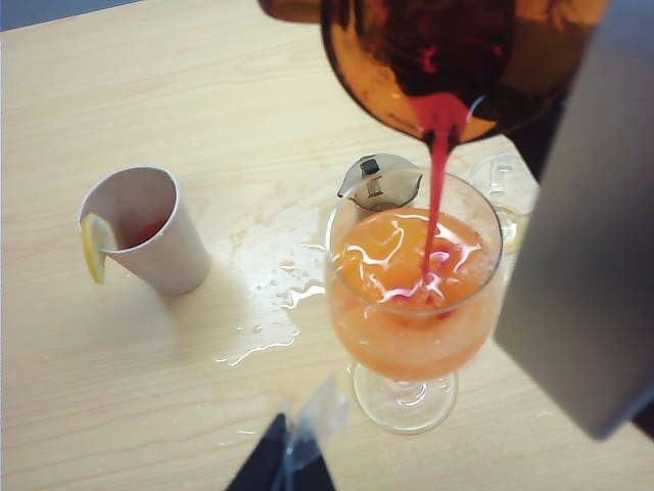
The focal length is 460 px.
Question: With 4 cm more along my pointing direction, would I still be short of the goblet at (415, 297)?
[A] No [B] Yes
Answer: B

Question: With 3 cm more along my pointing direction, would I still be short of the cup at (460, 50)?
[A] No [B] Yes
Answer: B

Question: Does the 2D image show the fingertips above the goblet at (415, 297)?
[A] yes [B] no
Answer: B

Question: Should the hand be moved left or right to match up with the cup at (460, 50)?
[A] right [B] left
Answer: A

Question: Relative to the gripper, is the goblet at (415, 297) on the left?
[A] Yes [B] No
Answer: B

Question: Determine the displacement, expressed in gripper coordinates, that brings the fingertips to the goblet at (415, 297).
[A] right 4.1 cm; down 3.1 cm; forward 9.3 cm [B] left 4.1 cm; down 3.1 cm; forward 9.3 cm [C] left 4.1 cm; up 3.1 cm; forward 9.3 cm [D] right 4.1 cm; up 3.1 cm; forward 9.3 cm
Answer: A

